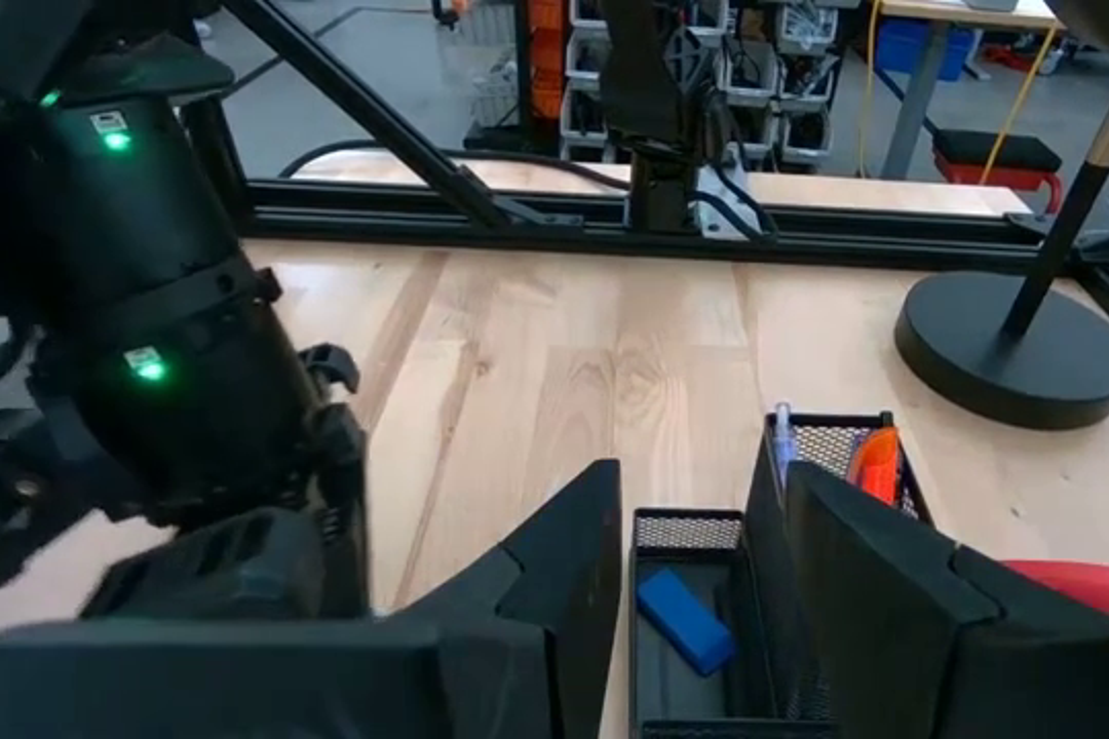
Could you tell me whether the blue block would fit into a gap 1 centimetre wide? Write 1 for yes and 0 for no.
0
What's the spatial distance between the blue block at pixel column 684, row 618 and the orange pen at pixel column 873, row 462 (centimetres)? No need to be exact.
~12 centimetres.
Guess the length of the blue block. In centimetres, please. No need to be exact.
~5 centimetres.
